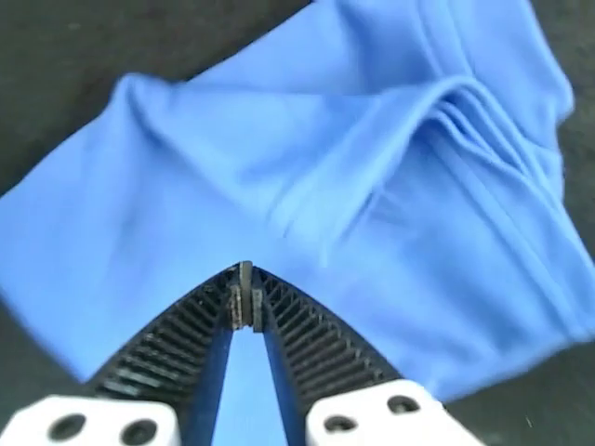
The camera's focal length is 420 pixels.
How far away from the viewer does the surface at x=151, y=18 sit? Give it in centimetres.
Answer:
13.8 centimetres
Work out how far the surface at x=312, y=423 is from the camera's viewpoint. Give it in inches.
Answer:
2.9 inches
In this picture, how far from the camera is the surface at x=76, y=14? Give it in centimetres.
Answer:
13.9 centimetres
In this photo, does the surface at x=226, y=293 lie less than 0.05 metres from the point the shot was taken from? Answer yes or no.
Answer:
no
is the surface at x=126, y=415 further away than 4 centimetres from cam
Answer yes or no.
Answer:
yes
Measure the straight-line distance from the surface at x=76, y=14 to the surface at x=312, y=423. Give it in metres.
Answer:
0.142 metres
